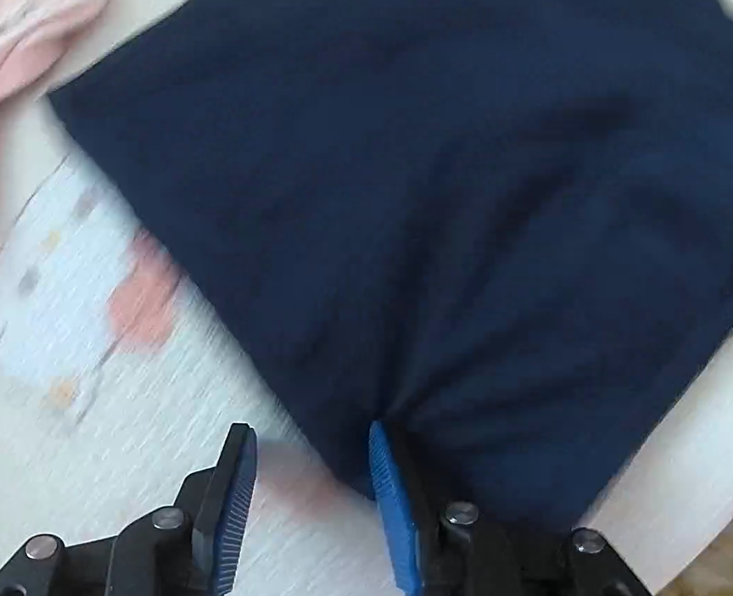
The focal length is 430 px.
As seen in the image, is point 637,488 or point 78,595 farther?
point 637,488

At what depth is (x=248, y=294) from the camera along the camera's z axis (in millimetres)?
130

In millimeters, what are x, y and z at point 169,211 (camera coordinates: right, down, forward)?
(-68, -31, 137)

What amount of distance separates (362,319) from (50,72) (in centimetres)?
21.3

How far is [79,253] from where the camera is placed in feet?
0.451

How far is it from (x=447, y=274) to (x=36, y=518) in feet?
0.598

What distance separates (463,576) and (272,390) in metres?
0.081

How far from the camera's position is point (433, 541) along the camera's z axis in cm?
6.9

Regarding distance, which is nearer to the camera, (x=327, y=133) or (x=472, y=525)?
(x=472, y=525)

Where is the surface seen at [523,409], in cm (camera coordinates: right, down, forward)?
(4.7, 3.2, 11.7)

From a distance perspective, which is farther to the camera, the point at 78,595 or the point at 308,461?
the point at 308,461

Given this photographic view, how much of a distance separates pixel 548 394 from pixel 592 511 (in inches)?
1.75

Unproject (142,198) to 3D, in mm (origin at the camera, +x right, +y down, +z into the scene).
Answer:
(-81, -38, 139)

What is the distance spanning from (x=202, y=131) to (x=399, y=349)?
104 mm

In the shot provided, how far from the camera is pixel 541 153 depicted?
13.0 centimetres

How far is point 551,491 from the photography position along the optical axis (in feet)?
0.368

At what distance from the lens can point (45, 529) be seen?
11.7 cm

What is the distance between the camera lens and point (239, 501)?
88 mm

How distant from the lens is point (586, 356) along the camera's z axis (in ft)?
0.383

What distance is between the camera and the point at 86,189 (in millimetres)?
143

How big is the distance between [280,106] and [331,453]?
4.63 inches
